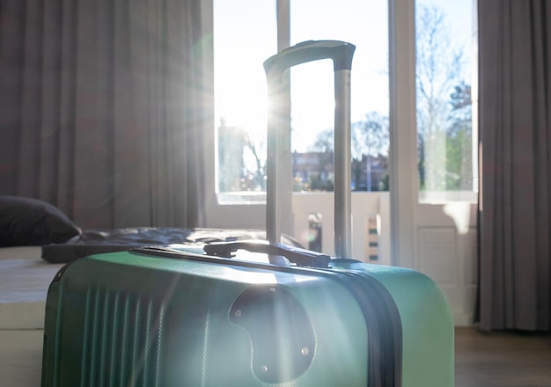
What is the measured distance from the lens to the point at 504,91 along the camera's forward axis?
3.10 meters

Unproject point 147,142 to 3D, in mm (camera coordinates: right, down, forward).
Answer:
(-723, -286, 3230)

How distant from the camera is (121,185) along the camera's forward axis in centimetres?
324

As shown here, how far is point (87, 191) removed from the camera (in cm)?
322

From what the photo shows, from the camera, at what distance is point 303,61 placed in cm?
101

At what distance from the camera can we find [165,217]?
3.20 meters

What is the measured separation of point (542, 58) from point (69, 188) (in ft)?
8.84

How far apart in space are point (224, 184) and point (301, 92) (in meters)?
0.75

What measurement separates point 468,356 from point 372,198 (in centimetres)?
192

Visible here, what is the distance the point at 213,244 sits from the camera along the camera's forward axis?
94 cm

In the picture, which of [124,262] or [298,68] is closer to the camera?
[124,262]

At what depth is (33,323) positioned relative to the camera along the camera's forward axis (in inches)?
46.6

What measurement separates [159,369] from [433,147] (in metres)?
2.94

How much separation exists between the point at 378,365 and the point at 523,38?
2893 mm

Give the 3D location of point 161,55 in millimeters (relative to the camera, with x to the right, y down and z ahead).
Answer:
(-645, -780, 3240)

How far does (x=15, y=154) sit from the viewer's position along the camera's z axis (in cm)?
323

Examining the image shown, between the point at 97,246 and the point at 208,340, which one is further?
the point at 97,246

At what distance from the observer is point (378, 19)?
143 inches

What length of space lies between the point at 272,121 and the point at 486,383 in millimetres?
1697

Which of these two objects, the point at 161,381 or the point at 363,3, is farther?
the point at 363,3

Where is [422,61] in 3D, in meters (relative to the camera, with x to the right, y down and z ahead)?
(0.88, -0.79, 3.42)

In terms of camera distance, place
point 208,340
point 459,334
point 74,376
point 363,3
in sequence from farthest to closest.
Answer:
point 363,3, point 459,334, point 74,376, point 208,340

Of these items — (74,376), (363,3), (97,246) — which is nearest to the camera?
(74,376)
